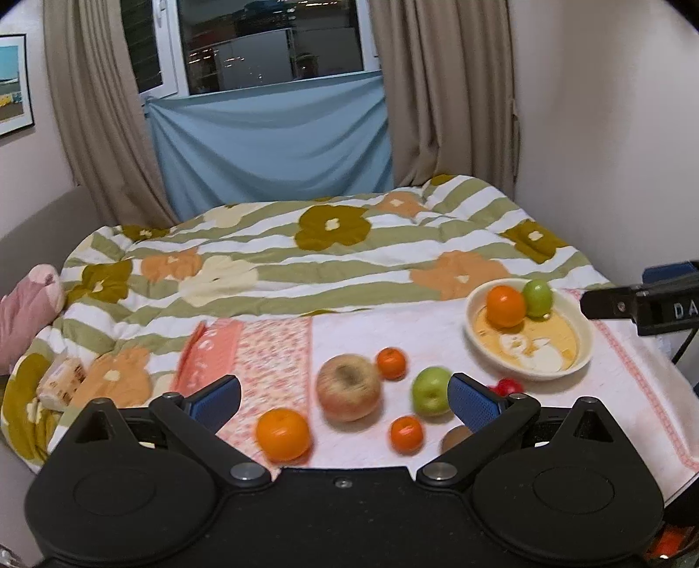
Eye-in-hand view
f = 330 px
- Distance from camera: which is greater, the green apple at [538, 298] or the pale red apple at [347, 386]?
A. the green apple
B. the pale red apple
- A
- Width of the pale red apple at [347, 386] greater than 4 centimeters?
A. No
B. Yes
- B
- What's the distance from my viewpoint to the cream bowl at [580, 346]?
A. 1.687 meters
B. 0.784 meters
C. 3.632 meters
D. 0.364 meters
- D
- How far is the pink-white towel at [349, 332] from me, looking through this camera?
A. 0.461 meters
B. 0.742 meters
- A
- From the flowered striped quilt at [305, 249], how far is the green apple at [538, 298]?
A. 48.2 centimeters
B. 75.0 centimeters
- B
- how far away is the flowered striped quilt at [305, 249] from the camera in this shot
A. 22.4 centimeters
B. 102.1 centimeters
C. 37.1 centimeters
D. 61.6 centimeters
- B
